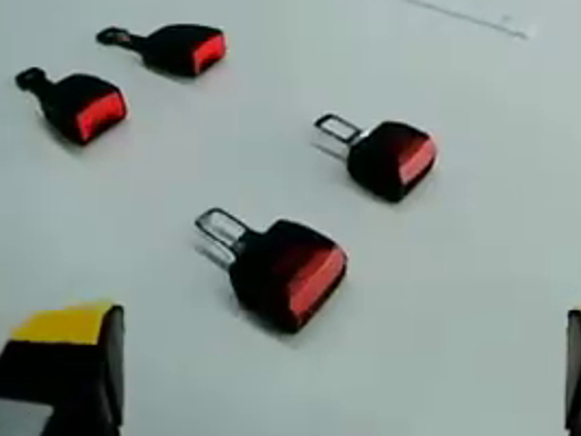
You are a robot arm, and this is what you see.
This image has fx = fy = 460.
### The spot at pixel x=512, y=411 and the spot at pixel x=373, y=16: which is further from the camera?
the spot at pixel x=373, y=16

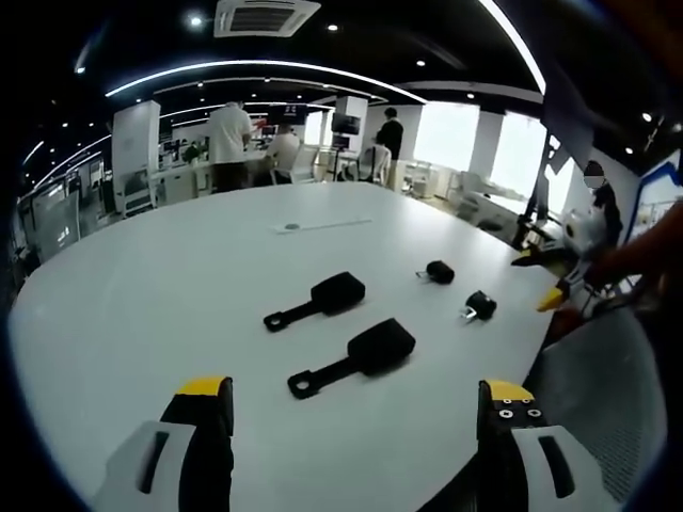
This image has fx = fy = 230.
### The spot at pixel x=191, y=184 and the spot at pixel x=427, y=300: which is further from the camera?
the spot at pixel x=191, y=184

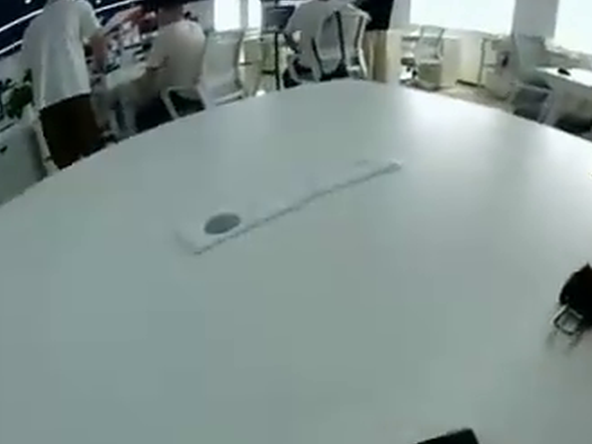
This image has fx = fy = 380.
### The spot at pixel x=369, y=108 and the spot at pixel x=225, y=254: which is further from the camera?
the spot at pixel x=369, y=108

